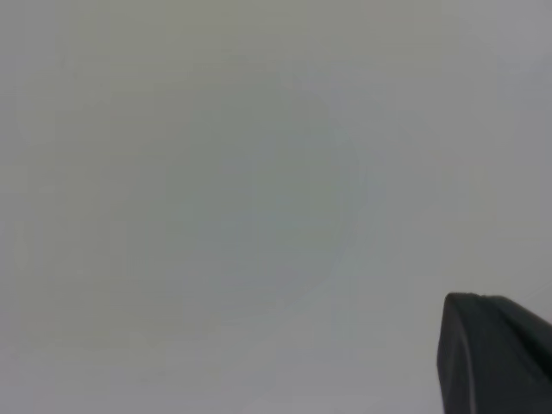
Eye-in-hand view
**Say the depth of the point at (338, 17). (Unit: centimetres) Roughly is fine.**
Its depth is about 52 cm.

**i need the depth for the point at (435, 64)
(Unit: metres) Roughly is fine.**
Its depth is about 0.55 m.

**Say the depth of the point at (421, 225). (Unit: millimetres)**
606 mm.

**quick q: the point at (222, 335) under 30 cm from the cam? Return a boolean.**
false

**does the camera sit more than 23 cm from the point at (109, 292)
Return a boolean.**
true

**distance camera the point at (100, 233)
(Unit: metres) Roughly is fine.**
0.53 m, roughly.

